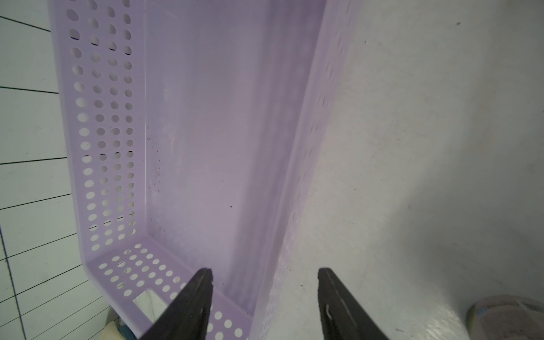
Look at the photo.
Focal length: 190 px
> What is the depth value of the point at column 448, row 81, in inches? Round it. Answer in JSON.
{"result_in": 4}
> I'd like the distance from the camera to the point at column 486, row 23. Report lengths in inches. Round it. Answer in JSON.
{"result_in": 4}
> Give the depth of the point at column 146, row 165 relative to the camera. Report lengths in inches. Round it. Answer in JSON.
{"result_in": 10}
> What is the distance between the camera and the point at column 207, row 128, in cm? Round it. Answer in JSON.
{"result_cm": 20}
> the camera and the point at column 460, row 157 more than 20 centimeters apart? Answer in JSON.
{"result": false}
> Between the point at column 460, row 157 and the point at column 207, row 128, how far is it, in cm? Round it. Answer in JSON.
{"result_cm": 20}
